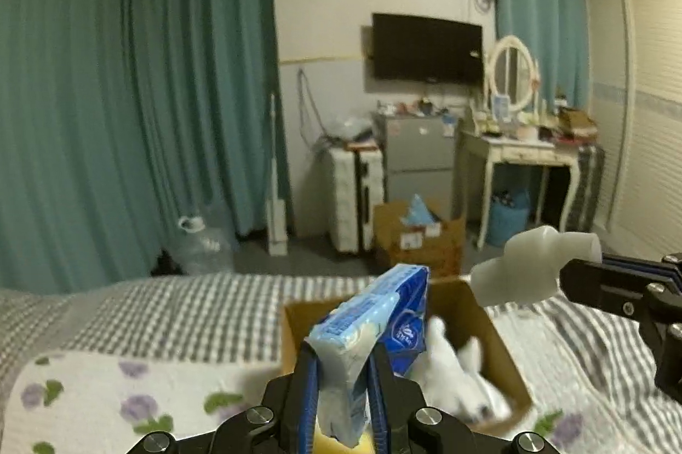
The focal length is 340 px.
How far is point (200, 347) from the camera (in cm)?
42.5
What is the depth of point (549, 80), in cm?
175.3
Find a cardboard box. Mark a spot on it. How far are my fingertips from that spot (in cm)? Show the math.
Where the fingertips would meet: at (339, 355), depth ≈ 13.1 cm
Cardboard box: at (436, 245), depth ≈ 158.1 cm
Forward = object depth - fingertip depth = 158.1 - 13.1 = 145.0 cm
Right of the fingertips ≈ 46.2 cm
Down from the fingertips ≈ -13.7 cm
Distance = √(forward² + right² + down²) = √(145.0² + 46.2² + (-13.7)²) = 152.8 cm
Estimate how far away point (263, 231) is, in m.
2.284
